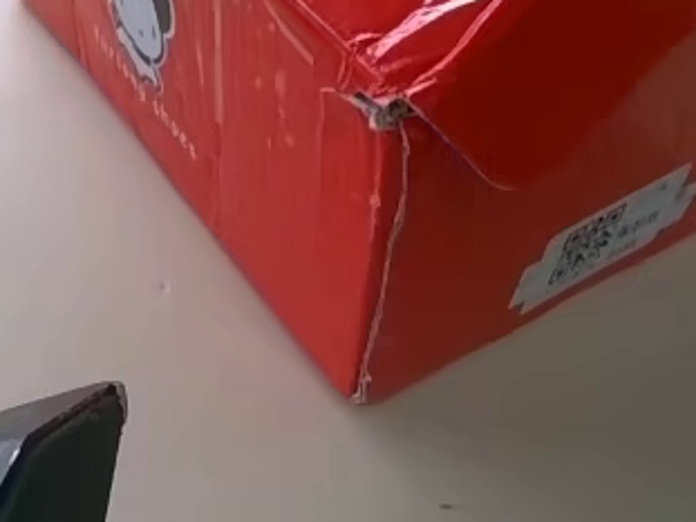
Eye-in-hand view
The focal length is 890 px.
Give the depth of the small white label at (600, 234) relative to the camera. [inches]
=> 6.8 inches
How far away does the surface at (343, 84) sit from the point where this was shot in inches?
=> 4.8 inches
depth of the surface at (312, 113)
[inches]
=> 5.2 inches
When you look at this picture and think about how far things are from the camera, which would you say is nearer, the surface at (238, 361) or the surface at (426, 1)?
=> the surface at (426, 1)
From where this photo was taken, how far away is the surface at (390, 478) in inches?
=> 6.1 inches
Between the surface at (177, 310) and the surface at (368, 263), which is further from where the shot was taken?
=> the surface at (177, 310)
